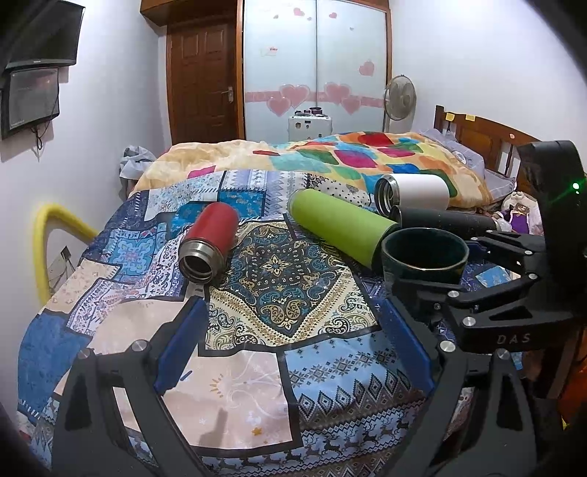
closer to camera: the surface at (342, 312) or the cup at pixel (426, 253)? Return JSON.
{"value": "cup at pixel (426, 253)"}

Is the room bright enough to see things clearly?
Yes, the room is brightly lit and most of the scene looks sharp.

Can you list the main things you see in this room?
There is a bed with patterned covers, several cup-like containers, a black gripper, a fan, a wardrobe, a wooden door and a wall-mounted screen.

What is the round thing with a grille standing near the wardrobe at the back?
An electric fan

